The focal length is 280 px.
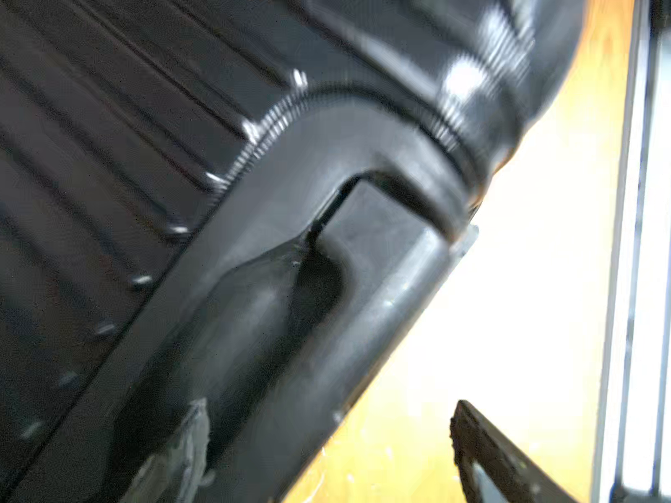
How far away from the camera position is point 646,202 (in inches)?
11.66

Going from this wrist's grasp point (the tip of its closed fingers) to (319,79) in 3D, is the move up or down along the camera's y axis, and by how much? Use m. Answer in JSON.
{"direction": "up", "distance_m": 0.099}

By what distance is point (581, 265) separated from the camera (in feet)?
0.963

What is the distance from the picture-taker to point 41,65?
9.8 cm

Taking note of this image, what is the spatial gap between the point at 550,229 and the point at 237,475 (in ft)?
1.101

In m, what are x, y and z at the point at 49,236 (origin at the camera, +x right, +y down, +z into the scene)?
(-0.104, -0.005, 0.095)

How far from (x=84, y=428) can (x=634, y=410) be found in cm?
41.6

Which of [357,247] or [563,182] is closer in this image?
[357,247]

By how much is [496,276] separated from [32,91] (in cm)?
34.7

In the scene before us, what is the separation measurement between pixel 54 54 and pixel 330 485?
35.2 cm

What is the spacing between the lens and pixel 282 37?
0.085 metres

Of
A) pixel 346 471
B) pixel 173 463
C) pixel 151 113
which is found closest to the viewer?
pixel 173 463

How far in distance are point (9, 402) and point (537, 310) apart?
14.65 inches

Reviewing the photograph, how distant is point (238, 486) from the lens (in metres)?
0.088

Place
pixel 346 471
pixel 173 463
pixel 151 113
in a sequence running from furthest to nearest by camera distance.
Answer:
pixel 346 471
pixel 151 113
pixel 173 463

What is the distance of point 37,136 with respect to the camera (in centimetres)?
9.6

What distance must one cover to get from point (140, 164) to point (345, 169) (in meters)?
0.069

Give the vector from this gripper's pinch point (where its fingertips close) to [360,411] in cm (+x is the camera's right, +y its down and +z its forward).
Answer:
(3.0, 10.0, 18.9)

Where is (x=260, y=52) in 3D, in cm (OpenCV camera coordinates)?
(-2.3, -5.7, 8.5)

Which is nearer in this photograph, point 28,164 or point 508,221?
point 28,164

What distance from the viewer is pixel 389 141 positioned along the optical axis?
0.289 feet

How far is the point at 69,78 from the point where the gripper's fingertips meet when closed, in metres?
0.143

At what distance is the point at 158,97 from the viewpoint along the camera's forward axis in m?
0.090

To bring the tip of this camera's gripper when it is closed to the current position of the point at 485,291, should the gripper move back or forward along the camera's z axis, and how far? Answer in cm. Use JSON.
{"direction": "forward", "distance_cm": 19.9}

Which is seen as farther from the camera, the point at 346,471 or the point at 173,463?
the point at 346,471

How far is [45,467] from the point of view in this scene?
9.2cm

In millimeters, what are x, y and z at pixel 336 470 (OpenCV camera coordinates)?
(0, 203, 279)
